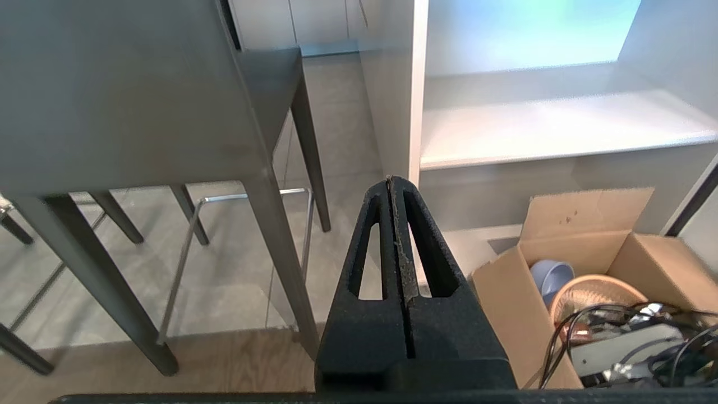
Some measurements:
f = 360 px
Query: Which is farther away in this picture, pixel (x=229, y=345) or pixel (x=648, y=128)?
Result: pixel (x=229, y=345)
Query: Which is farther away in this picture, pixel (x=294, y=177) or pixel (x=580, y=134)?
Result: pixel (x=294, y=177)
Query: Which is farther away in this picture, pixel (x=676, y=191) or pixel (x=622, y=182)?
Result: pixel (x=622, y=182)
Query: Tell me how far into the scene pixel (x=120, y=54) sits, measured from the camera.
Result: 0.365 m
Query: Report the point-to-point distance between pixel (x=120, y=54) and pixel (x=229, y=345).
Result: 0.700 m
